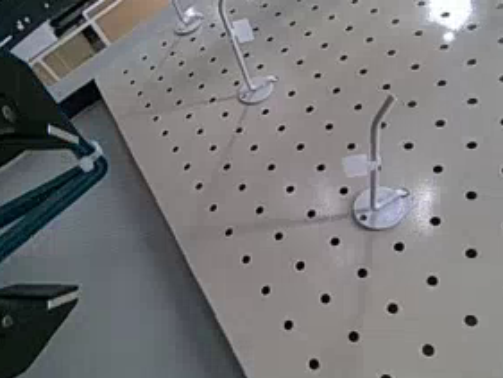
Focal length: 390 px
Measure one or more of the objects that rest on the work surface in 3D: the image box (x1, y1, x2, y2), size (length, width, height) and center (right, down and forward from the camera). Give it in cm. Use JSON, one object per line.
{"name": "metal peg hook", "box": [353, 93, 412, 229], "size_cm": [8.6, 3.3, 2.3], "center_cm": [9.6, -1.5, 27.0]}

